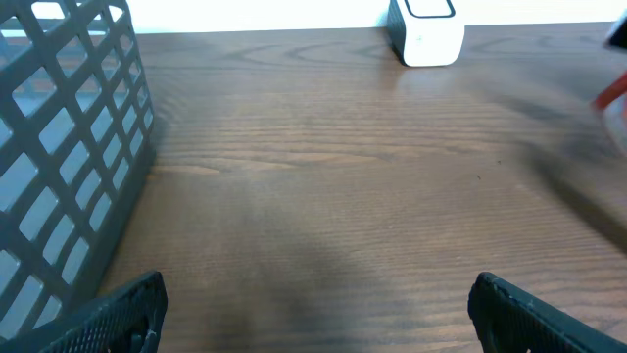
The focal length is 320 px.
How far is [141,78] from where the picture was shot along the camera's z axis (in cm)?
26.2

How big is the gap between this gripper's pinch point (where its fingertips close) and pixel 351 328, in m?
0.138

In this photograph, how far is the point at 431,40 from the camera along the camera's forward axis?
44.1 centimetres

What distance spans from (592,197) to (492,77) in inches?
8.75

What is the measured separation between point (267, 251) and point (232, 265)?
2.8 cm

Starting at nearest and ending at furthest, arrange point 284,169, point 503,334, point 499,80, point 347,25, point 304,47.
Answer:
point 503,334
point 284,169
point 499,80
point 304,47
point 347,25

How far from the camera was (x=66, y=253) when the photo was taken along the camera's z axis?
0.176 m

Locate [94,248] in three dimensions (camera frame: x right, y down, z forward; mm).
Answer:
(-146, 47, 207)

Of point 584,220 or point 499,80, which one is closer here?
point 584,220

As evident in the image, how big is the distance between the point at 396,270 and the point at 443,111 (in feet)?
0.764

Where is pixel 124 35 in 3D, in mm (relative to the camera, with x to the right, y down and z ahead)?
(-148, -109, 244)

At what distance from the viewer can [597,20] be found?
24.40 inches

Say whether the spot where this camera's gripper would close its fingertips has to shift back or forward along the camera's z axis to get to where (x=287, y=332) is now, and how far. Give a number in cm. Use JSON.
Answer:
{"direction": "forward", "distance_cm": 11.5}

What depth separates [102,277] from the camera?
0.739 feet

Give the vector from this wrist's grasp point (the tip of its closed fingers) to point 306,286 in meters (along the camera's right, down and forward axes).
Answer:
(-0.006, 0.047, 0.137)

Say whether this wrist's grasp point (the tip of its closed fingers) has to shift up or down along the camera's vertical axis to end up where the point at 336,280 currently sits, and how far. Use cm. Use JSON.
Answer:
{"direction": "down", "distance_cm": 4.3}

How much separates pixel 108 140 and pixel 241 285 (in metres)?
0.136

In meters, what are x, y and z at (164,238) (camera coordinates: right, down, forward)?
(-0.123, 0.050, 0.256)

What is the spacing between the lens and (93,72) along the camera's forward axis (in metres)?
0.189

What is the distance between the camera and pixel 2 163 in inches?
5.06

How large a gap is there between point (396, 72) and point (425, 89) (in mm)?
55

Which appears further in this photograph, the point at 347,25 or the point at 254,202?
the point at 347,25

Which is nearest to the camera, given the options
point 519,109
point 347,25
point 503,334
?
point 503,334

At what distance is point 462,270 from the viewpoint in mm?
245

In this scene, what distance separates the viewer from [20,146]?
0.451ft

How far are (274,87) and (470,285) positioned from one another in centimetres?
31.8

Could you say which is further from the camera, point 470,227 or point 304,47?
point 304,47
